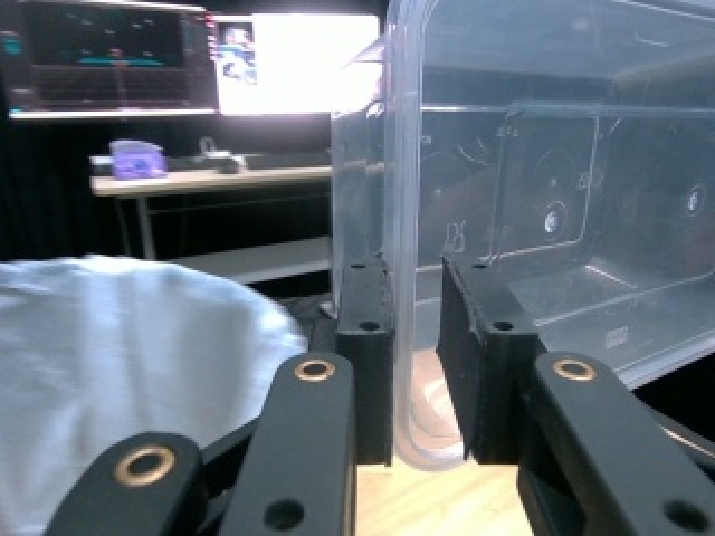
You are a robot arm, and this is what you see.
State how much farther from the camera the surface at column 463, row 173 is than the surface at column 365, row 309.
Answer:
125mm
State how much farther from the camera the surface at column 597, row 253 is than the surface at column 468, row 97.
Answer:
52mm
State how much farther from the camera the surface at column 622, row 244 is than the surface at column 378, row 389.
Answer:
175mm
Checking: how far is the surface at column 521, row 262 from my camera right now?
Answer:
239mm
What is the distance between the surface at column 521, row 262 and the surface at column 378, row 389, measured point to point?
Answer:
177mm
Not the pixel distance, the real one: how far is the surface at column 468, row 97 from the surface at column 463, row 173?
Answer:
32mm
